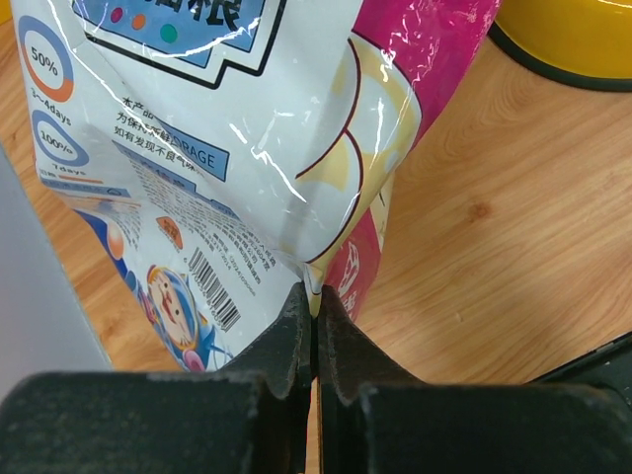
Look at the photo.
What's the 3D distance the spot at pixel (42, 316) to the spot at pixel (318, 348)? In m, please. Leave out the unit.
0.418
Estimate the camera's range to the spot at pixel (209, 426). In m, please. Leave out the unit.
0.032
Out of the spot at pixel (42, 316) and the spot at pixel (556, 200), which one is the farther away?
spot at pixel (42, 316)
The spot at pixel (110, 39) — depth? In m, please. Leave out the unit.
0.129
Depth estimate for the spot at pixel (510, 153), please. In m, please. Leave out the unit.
0.289
